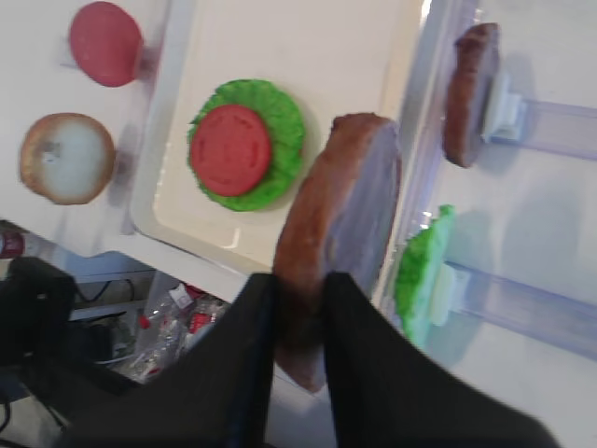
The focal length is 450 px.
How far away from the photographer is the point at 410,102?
1.182ft

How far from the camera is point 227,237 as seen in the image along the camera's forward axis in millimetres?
437

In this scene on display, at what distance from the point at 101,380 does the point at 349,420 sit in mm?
539

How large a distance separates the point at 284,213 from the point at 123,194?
0.202 m

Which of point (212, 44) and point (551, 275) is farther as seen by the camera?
point (212, 44)

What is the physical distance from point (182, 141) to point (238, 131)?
0.311 feet

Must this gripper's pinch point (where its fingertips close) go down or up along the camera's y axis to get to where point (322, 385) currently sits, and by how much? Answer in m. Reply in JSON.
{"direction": "down", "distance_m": 0.024}

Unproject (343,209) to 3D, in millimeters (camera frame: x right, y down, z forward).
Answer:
(11, 0, 114)

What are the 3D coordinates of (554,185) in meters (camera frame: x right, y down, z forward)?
(0.173, -0.016, 0.314)

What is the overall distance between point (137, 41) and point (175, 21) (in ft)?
0.147

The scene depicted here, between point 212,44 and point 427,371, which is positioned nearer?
point 427,371

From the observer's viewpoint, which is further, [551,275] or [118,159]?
[118,159]

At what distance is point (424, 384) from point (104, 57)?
1.512 ft

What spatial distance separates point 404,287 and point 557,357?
108 mm

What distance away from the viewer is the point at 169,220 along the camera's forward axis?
1.543 ft

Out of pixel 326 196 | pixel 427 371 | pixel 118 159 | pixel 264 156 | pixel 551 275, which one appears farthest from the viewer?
pixel 118 159

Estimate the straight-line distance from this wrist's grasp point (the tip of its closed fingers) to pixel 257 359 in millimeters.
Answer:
36

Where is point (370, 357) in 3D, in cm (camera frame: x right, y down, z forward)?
(1.2, 2.5, 7.8)

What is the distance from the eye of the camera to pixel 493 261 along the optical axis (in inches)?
12.99

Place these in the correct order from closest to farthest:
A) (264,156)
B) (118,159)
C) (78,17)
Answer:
(264,156) → (78,17) → (118,159)

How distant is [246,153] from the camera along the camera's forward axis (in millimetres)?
392

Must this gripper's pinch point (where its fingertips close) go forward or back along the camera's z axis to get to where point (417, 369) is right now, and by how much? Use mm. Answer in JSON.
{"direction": "back", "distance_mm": 49}

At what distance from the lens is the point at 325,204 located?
11.2 cm

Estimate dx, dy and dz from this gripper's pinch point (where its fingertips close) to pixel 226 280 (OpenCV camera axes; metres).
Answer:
(-0.072, 0.043, 0.315)

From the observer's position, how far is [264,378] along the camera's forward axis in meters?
0.099

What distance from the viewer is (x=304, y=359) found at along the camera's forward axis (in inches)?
4.69

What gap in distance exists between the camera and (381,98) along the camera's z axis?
0.371 meters
